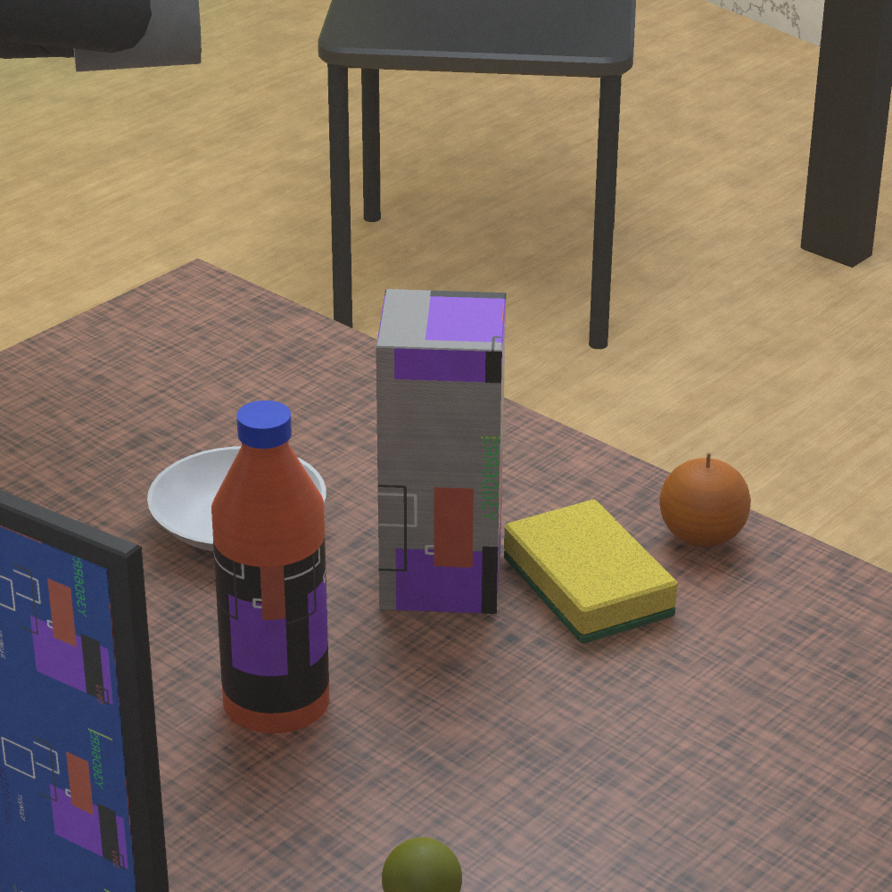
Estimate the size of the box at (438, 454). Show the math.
True size ≈ 20.4 cm
Edge pixels: (435, 611), (442, 291)
Apparent size = √((442 - 435)² + (611 - 291)²) = 320 px
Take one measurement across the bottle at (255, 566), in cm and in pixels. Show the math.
True size ≈ 6.2 cm
Edge pixels: (215, 568), (325, 564)
Apparent size = √((325 - 215)² + (568 - 564)²) = 110 px
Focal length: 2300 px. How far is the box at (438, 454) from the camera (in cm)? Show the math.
Distance = focal length × true size / apparent size = 2300 × 20.4 / 320 = 146.6 cm
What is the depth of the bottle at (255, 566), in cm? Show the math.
Distance = focal length × true size / apparent size = 2300 × 6.2 / 110 = 129.6 cm
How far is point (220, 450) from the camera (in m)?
1.568
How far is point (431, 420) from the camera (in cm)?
138.0
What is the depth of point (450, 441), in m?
1.387
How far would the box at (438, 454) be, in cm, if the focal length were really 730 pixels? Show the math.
Distance = focal length × true size / apparent size = 730 × 20.4 / 320 = 46.5 cm
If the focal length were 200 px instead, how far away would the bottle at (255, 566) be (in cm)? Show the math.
Distance = focal length × true size / apparent size = 200 × 6.2 / 110 = 11.3 cm
